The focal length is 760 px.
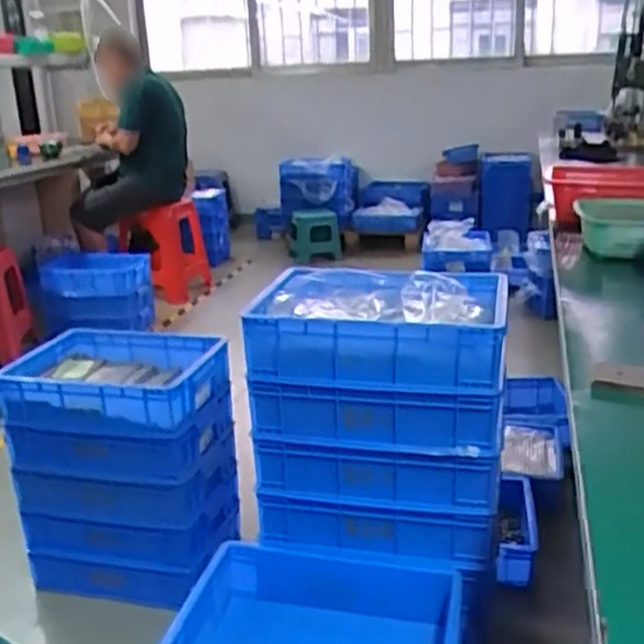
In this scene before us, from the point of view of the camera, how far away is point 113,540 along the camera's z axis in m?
1.578

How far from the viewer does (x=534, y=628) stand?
57.01 inches

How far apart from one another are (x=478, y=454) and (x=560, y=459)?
94.5 cm

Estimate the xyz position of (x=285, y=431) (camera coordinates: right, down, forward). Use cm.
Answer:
(-6.0, 17.8, 123.8)

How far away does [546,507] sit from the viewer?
1781 mm

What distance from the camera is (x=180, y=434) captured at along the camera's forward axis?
1.461 meters

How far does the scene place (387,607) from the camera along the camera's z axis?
1.246 meters

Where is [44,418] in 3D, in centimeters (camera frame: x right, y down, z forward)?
(-55.4, 19.3, 152.7)

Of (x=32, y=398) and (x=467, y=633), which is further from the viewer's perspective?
(x=32, y=398)

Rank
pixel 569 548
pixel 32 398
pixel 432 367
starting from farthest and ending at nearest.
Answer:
pixel 569 548 > pixel 32 398 > pixel 432 367

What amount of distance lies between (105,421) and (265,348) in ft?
1.566

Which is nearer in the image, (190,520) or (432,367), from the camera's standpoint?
(432,367)

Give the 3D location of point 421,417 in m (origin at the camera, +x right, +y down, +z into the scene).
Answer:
(0.153, 0.146, 1.166)

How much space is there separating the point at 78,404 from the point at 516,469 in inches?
43.21

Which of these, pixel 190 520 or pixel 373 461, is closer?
pixel 373 461

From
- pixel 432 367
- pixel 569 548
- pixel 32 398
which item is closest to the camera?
pixel 432 367

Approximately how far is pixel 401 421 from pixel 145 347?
28.96 inches

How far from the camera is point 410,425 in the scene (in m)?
1.176

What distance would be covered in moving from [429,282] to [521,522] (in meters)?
0.762

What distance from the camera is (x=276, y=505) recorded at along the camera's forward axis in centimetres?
127.6

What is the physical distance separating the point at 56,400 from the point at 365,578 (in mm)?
695

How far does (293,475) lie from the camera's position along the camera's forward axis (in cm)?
125.6

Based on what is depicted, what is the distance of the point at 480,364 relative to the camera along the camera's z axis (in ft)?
3.676
